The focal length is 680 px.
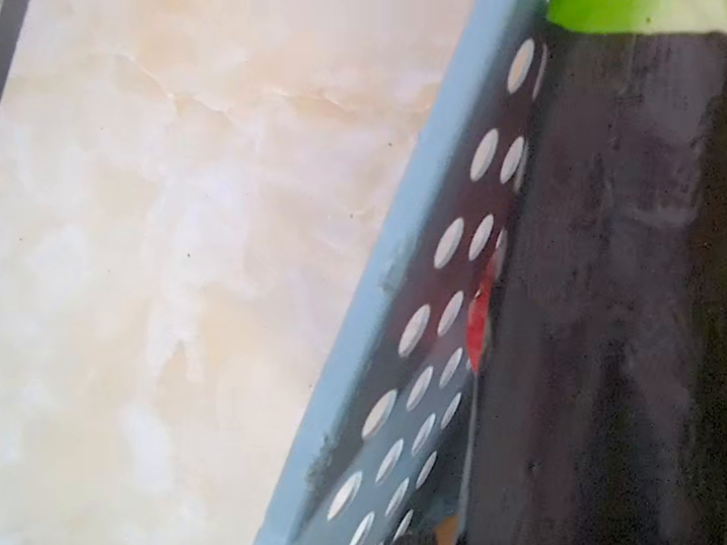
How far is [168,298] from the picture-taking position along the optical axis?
22.5 centimetres

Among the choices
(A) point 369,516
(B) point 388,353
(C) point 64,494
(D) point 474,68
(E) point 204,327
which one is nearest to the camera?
(D) point 474,68

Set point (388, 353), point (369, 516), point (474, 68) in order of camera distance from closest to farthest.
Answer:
point (474, 68) < point (388, 353) < point (369, 516)

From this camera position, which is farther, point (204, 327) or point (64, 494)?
point (64, 494)

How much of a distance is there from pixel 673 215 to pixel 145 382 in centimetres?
18.7

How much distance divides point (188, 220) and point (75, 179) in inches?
1.48

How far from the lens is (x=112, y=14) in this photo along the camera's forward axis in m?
0.223

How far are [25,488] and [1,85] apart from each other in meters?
0.113

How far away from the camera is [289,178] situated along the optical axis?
0.204 metres

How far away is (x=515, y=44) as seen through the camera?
87mm

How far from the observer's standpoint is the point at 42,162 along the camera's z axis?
0.238 metres

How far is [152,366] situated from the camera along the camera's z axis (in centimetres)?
22.9

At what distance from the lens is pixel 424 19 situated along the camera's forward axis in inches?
7.18

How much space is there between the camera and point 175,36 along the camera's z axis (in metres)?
0.215

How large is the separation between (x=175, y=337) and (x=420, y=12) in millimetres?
112

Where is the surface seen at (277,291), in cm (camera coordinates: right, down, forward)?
(-2.1, 0.4, 21.0)

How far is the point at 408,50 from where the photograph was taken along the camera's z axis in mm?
185

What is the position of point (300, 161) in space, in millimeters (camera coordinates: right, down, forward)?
(-15, -30, 202)

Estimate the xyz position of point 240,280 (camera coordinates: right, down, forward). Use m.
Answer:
(-0.031, 0.001, 0.214)

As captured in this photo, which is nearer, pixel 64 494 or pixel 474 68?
pixel 474 68

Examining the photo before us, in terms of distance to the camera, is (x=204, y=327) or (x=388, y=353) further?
(x=204, y=327)

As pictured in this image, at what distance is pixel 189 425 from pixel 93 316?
4.2 centimetres

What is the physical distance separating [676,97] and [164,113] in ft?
0.570
